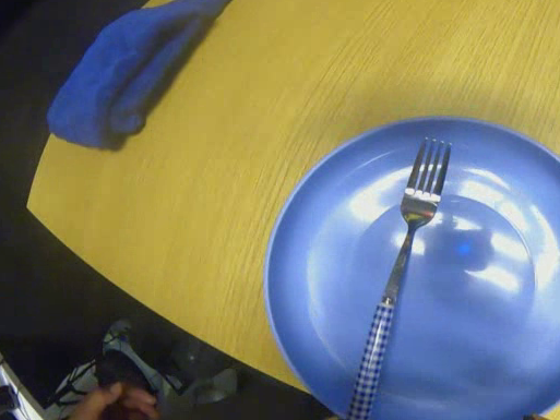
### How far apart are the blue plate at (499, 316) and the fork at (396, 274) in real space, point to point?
0.073 m.

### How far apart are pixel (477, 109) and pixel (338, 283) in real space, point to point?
0.163 m.

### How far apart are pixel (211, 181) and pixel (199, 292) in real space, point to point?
0.103 m.

